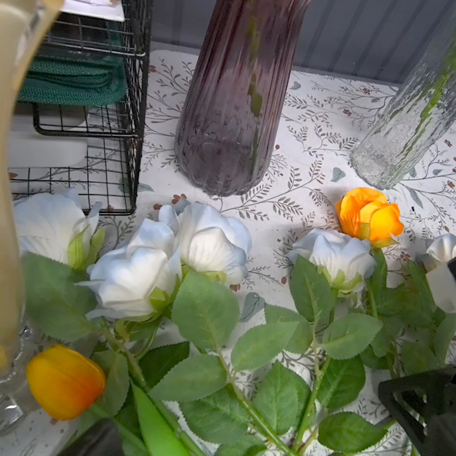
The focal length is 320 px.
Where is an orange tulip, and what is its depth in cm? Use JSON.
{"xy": [67, 381], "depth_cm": 19.3}
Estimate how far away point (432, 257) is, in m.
0.37
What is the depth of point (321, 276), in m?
0.30
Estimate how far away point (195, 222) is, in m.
0.25
